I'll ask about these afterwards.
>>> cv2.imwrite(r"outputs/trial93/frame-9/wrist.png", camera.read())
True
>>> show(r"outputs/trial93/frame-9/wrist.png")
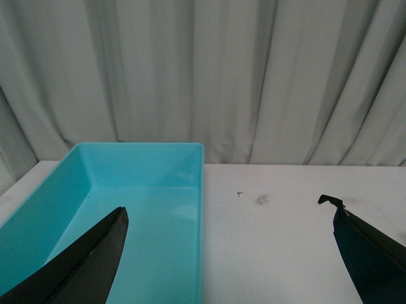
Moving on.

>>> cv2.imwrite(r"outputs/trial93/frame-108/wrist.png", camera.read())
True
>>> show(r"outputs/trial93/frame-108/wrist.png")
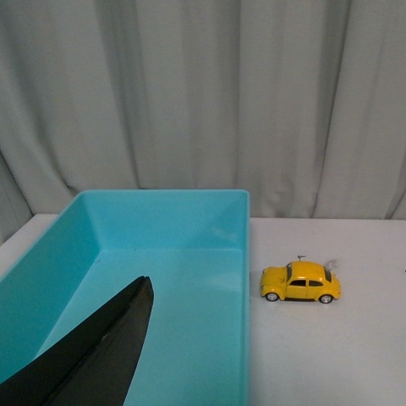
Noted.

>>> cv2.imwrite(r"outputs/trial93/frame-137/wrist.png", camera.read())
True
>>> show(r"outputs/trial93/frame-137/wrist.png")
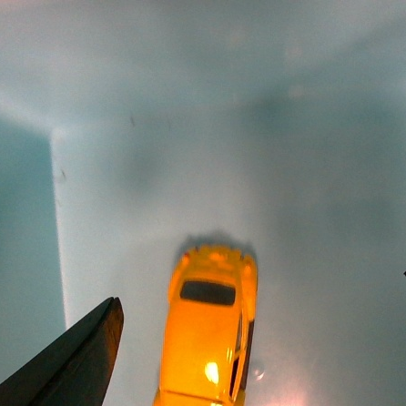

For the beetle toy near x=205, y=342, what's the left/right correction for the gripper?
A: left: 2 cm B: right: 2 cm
A
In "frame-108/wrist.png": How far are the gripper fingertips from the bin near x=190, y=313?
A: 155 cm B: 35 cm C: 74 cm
B
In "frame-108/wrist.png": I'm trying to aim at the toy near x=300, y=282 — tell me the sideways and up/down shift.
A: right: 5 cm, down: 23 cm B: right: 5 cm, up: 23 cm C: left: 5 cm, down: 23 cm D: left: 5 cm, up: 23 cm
A
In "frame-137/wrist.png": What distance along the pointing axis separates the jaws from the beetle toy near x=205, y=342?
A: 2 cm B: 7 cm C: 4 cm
C
